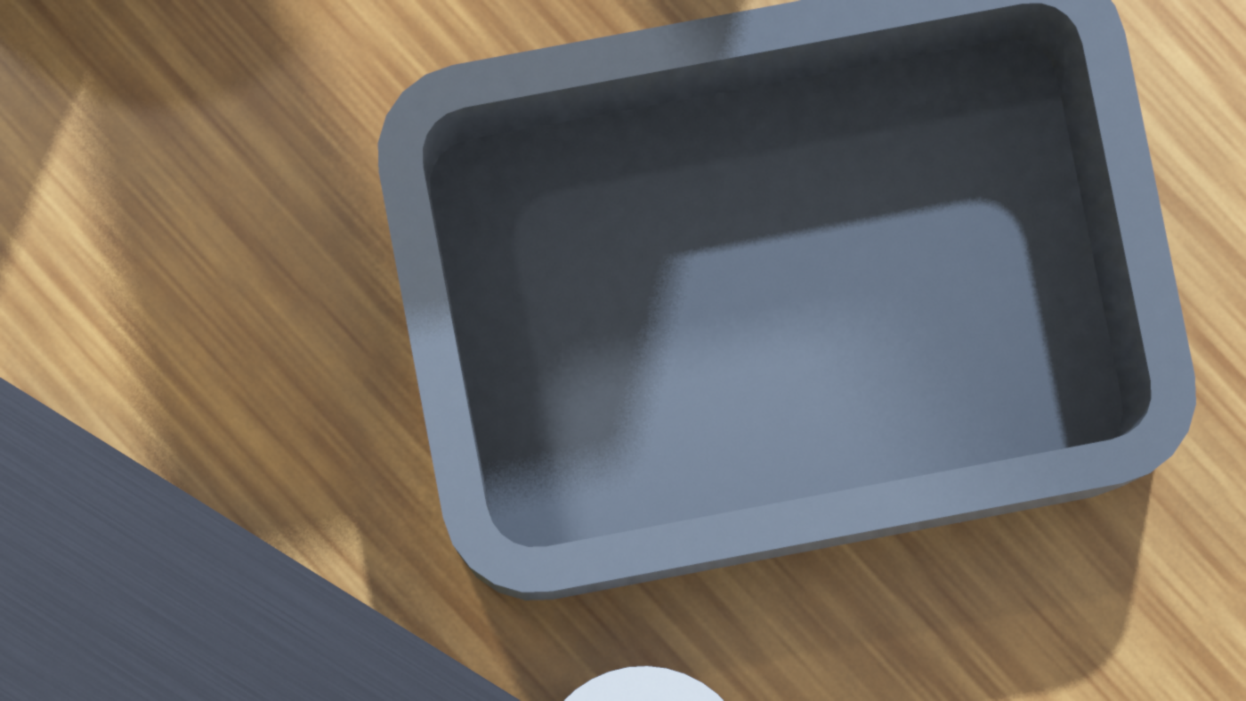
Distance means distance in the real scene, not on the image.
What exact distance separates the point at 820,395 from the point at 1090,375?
4.5 cm

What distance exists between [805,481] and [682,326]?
0.033 metres

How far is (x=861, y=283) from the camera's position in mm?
692

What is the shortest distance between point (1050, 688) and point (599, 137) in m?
0.117

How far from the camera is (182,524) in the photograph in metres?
0.406

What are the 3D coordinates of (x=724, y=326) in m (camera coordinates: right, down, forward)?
(0.017, -0.004, 0.692)

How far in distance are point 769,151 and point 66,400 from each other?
12.3 centimetres

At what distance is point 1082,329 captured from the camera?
69.2 centimetres

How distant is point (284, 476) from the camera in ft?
2.269

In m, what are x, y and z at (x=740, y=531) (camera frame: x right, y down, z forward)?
(0.018, 0.028, 0.653)

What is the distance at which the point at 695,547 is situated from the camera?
65.3cm

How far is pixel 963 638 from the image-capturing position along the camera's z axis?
690 millimetres

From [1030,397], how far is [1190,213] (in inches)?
1.63

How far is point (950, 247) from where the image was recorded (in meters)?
0.693

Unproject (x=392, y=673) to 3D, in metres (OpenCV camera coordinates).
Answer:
(-0.022, 0.031, 0.405)

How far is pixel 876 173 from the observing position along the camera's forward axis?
69.4 cm

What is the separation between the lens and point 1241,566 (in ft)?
2.270

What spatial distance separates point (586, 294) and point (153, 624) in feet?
0.955
